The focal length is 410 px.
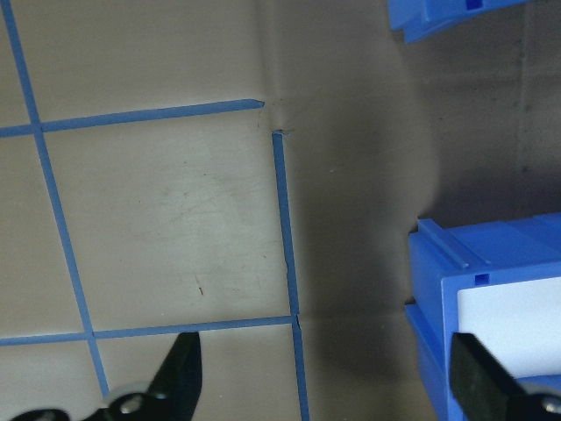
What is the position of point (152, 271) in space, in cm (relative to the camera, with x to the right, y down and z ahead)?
(-14.8, 6.8, 45.3)

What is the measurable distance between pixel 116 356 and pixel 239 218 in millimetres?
231

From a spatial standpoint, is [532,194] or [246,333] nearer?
[532,194]

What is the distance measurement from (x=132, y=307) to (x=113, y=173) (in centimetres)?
15.6

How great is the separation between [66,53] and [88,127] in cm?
7.2

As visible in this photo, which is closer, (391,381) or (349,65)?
(349,65)

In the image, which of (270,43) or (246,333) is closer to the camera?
(270,43)

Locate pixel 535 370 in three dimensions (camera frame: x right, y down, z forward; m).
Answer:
(0.268, 0.171, 0.432)

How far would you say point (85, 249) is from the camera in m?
0.448

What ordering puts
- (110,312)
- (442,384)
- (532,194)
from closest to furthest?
(442,384) < (532,194) < (110,312)

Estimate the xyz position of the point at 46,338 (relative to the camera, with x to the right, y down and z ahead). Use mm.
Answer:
(-283, 152, 480)

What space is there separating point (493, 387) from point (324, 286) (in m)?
0.346

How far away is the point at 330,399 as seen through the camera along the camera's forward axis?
49.0cm

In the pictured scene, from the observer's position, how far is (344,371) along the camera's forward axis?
0.479m

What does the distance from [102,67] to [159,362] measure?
335mm

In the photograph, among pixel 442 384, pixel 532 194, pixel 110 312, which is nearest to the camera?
pixel 442 384

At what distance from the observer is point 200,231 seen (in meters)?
0.438

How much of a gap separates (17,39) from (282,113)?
10.50 inches

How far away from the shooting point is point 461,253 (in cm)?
33.4

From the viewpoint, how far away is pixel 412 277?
17.43 inches

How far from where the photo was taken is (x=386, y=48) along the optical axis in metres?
0.383

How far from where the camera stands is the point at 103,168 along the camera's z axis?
42.3 centimetres

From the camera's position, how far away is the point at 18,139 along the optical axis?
1.369 feet
